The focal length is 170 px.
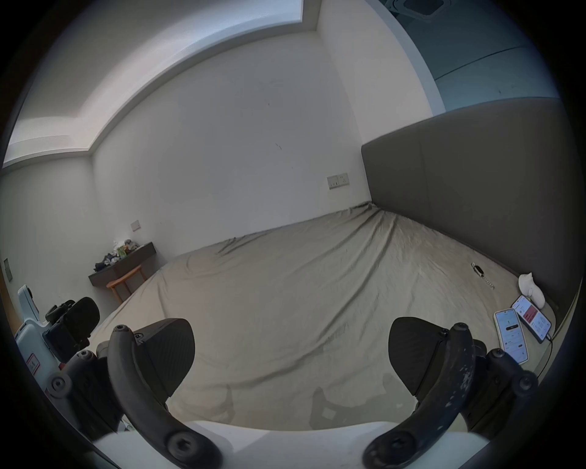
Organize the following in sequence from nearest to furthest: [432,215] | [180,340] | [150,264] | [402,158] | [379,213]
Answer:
[180,340]
[432,215]
[402,158]
[379,213]
[150,264]

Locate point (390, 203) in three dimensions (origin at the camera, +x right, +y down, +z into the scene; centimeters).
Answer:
(64.8, -21.0, 102.7)

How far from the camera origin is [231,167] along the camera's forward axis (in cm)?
131.9

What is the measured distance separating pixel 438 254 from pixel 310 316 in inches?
20.21

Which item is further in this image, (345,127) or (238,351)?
(345,127)

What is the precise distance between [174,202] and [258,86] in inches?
51.67

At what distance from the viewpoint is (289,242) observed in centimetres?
104.8

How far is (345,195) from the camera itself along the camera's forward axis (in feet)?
4.568

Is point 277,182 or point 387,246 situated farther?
point 277,182

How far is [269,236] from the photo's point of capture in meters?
1.278

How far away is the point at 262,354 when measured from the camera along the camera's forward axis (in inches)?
14.19

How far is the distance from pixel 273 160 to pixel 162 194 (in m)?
1.152

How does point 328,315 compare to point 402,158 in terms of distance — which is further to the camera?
point 402,158

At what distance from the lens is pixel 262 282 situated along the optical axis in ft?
2.270

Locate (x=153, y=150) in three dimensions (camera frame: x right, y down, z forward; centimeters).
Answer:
(-139.1, -84.5, 122.1)

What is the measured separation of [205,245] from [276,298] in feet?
4.068

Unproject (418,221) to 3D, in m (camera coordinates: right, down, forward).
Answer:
(0.662, -0.073, 0.760)

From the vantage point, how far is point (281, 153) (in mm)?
1292

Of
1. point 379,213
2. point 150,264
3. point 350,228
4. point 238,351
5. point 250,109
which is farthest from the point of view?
point 150,264

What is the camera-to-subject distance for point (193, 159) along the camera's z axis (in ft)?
4.206

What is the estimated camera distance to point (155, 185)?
1332mm

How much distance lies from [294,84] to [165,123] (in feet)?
4.157

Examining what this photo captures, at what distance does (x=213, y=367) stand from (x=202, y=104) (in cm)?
181.2
